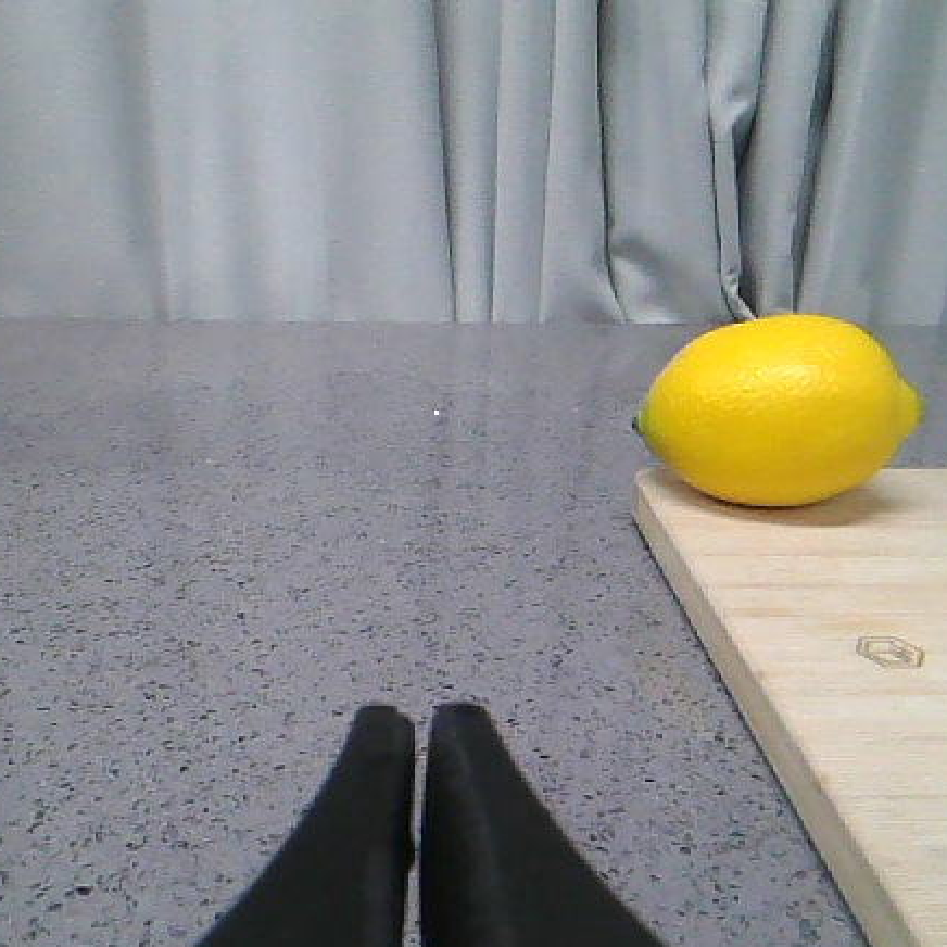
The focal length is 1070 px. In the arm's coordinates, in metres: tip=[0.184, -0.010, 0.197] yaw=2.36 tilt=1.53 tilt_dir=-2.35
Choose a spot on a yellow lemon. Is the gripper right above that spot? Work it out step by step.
Yellow lemon: pixel (780, 409)
Where the gripper would land: below the picture
Offset right in the picture ~ 0.120 m
Offset up in the picture ~ 0.232 m
Picture right, in the arm's axes = (cos(yaw), sin(yaw)) = (cos(2.36), sin(2.36)) = (-0.710, 0.704)
Picture up, in the arm's axes = (-sin(yaw), cos(yaw)) = (-0.704, -0.710)
Move = offset right * picture right + offset up * picture up = 0.120 * (-0.710, 0.704) + 0.232 * (-0.704, -0.710) = (-0.249, -0.080) m
New position = tip + move = (0.184, -0.010) + (-0.249, -0.080) = (-0.065, -0.090) m
Length of the move = sqrt((-0.249)**2 + (-0.080)**2) = 0.262 m
Lined up (within 0.02 m)? 0.262 >= 0.02, so no
